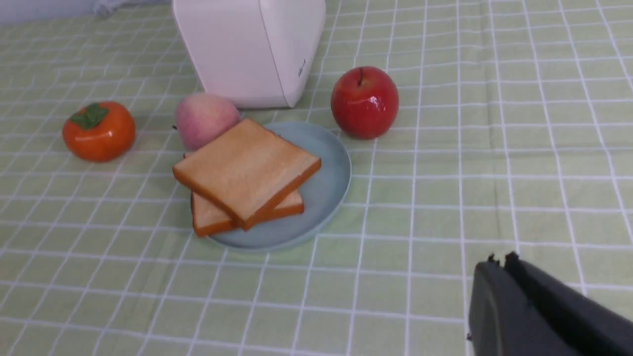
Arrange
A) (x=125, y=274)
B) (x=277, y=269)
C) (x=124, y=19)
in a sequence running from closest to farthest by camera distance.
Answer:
1. (x=277, y=269)
2. (x=125, y=274)
3. (x=124, y=19)

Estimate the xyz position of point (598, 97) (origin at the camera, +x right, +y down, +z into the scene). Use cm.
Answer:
(30.8, -10.1, 51.1)

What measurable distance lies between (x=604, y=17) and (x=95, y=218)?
0.71 m

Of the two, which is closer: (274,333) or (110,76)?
(274,333)

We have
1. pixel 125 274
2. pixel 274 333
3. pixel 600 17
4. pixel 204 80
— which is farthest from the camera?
pixel 600 17

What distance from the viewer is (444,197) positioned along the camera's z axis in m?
0.46

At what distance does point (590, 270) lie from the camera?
14.92 inches

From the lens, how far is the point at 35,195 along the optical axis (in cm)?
60.1

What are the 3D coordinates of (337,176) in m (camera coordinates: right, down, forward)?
(0.012, -0.011, 0.505)

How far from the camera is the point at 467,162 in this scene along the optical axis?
48.6cm

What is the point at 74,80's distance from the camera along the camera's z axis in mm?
789

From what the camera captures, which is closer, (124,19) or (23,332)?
(23,332)

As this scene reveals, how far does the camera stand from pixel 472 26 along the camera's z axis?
2.130 ft

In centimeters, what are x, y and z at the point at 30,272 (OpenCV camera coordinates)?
(-33.6, 9.9, 51.2)

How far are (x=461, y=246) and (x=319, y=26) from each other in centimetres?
39.8

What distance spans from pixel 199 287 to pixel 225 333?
63 mm

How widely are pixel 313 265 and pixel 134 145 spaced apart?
13.46 inches

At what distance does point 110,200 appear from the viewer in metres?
0.56

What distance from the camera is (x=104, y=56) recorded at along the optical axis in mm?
826

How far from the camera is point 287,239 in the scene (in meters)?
0.47

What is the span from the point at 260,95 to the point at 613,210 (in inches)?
15.93

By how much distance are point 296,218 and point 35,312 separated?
292 millimetres

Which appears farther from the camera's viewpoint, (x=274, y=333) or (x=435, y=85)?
(x=435, y=85)
